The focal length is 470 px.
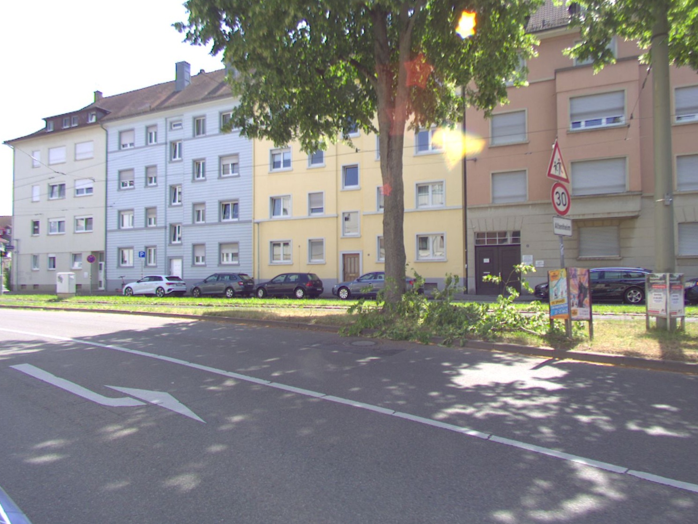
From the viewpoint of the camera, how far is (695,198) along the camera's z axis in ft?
69.6

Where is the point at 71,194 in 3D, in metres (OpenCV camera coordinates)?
(-23.57, -5.57, 40.27)

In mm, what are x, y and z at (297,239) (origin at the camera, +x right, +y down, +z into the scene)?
(-3320, -1429, 30432)

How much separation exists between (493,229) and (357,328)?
682 inches

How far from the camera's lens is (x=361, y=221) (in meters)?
28.6

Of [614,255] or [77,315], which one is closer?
[77,315]

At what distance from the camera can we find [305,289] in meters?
25.0

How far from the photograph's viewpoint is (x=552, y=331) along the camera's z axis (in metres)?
7.77

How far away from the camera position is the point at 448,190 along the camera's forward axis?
2622 cm

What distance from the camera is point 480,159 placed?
2549cm

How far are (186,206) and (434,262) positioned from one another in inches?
753

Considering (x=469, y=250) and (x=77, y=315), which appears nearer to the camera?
(x=77, y=315)

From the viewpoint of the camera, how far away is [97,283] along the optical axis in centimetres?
3964

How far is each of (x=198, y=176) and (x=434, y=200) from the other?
1771cm

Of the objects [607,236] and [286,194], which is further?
[286,194]

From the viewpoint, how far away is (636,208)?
2149 cm

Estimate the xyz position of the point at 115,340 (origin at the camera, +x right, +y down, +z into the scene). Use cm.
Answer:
(-480, 156, 971)

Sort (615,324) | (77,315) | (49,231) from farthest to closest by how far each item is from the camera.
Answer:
(49,231) → (77,315) → (615,324)

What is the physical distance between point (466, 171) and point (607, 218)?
24.6 feet

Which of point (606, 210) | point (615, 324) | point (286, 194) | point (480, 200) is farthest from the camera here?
point (286, 194)

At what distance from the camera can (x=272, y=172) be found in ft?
103

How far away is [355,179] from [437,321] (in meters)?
24.2

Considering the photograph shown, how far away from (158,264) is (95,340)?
2758cm
